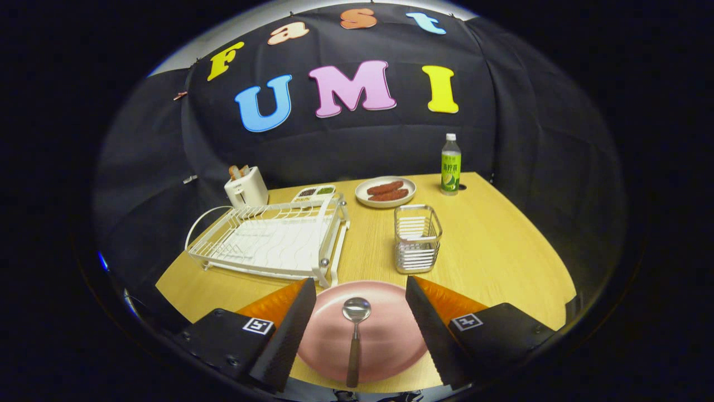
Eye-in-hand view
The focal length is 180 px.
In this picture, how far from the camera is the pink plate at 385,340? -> 7.5 inches
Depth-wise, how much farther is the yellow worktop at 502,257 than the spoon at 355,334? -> 3.0 inches
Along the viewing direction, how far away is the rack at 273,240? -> 17.9 inches
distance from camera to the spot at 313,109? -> 25.3 inches
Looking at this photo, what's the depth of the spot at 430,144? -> 28.6 inches
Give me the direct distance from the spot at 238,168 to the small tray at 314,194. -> 21.4 inches
